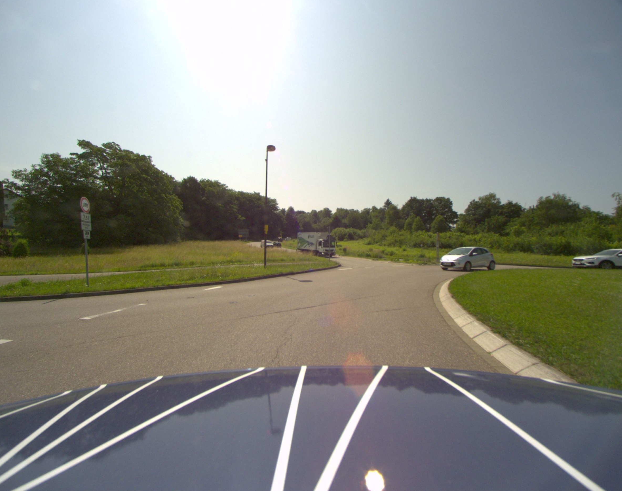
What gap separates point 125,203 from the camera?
1715 inches

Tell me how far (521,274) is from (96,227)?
181ft

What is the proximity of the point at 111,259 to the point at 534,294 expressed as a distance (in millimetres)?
33741

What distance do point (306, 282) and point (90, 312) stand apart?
24.8ft

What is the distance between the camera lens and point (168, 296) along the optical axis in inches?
319

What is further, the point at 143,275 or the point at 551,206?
the point at 551,206

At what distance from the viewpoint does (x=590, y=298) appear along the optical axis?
246 inches

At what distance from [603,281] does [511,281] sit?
3000 millimetres

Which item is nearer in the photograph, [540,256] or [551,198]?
[540,256]

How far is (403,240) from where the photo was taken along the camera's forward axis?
4970cm

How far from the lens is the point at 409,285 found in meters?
9.69

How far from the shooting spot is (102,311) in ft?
20.4

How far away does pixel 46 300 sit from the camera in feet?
23.6

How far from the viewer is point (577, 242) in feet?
111

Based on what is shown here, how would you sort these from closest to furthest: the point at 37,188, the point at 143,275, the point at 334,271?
the point at 143,275 → the point at 334,271 → the point at 37,188

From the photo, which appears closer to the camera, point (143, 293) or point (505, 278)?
point (143, 293)

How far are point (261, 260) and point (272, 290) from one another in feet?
49.0

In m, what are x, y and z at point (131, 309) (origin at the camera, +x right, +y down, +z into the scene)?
(-4.92, 1.77, 6.42)

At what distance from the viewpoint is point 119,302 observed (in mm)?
7296

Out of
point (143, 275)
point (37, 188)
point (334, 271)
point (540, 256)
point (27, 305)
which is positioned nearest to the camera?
point (27, 305)

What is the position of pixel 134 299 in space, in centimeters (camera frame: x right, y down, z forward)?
(-580, 178, 770)

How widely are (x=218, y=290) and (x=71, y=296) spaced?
4472 mm

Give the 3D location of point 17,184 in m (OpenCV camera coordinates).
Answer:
(-45.60, -9.42, 35.95)
